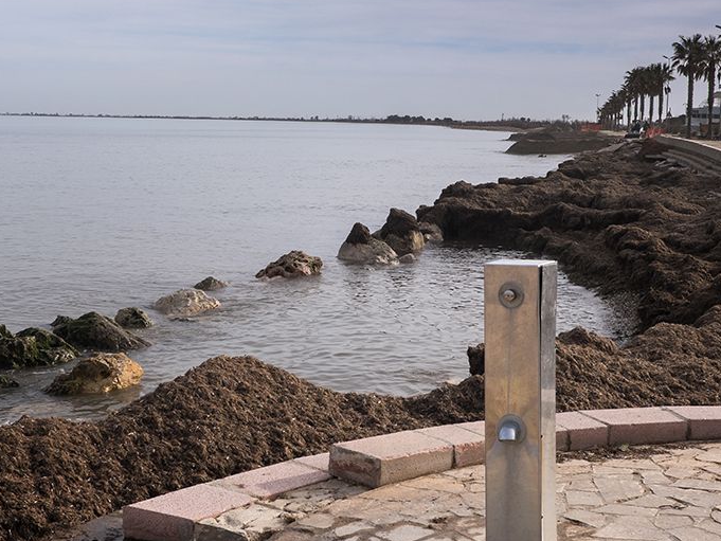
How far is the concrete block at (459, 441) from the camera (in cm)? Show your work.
Edges: (423, 429), (483, 429)
Physical size ≈ 34.6 cm
Apparent size = 483 − 423 = 60 px
Focal length ≈ 1070 px
Distance = focal length × physical size / apparent size = 1070 × 34.6 / 60 = 617.0 cm
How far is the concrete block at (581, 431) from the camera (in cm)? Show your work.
Edges: (558, 428), (607, 428)
Physical size ≈ 29.8 cm
Apparent size = 607 − 558 = 49 px
Distance = focal length × physical size / apparent size = 1070 × 29.8 / 49 = 650.7 cm
